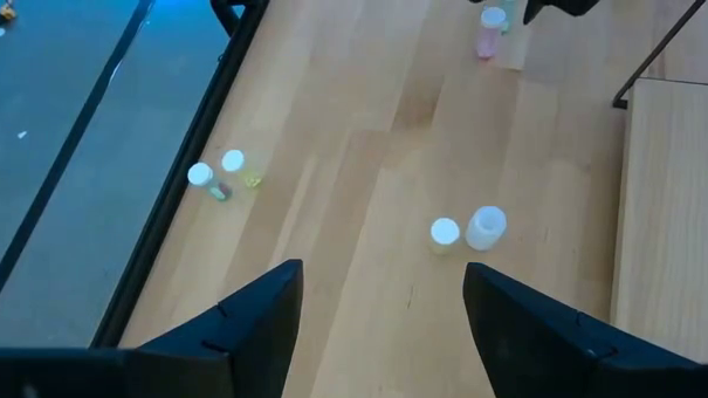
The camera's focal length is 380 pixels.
I'm aiming for the pink bottle near x=496, y=22: left or right from here? Return JSON. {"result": "right"}
Left or right: which way must the jaws travel to line up with the small pale bottle near x=200, y=175? Return JSON. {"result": "left"}
how far forward along the tool axis is the pink bottle near x=496, y=22 relative to the finger tips
Give it in centimeters. No need to be exact. Return JSON. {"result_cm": 39}
Work out whether, in its camera frame, the gripper shifts up or down to point straight at the pink bottle near x=496, y=22. Return JSON. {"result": "up"}
How much reach is still needed along the approach axis to get level with the small pale bottle near x=200, y=175? Give it in centimeters. No need to be exact. Return JSON. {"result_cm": 33}
